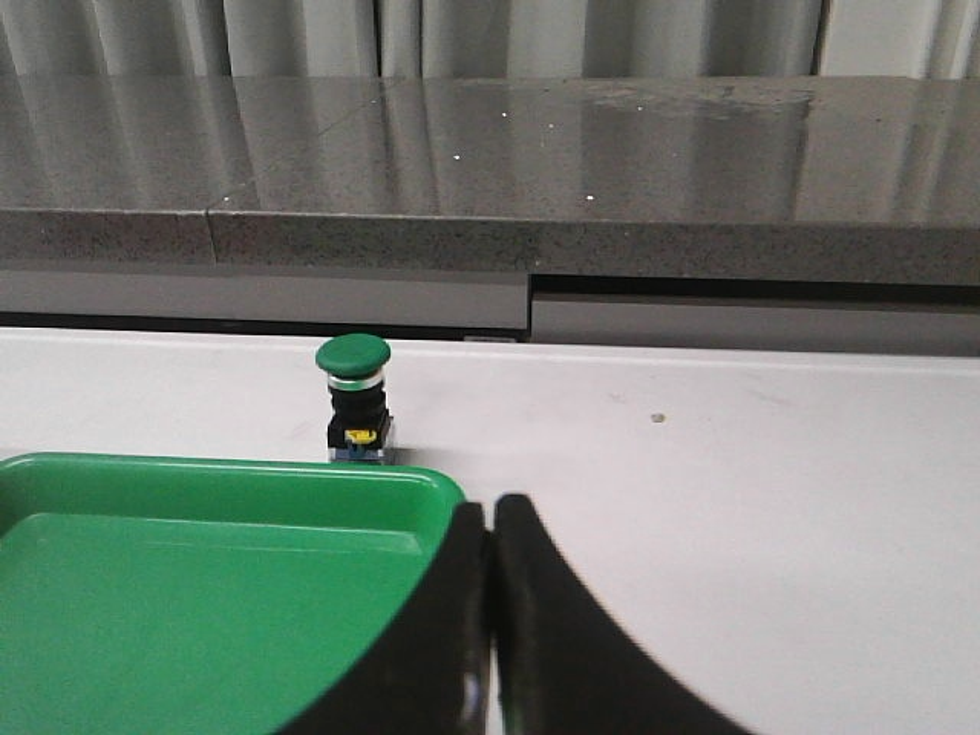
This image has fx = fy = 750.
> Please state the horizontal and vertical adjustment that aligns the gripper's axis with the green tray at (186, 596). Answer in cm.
Left: 13.9cm, then down: 15.3cm.
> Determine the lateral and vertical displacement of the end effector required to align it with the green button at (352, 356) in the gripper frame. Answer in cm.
Left: 7.2cm, then down: 6.6cm.
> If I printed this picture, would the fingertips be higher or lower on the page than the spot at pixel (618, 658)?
Higher.
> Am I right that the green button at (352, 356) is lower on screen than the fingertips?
No.
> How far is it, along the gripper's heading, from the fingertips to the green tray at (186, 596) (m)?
Roughly 0.182m.
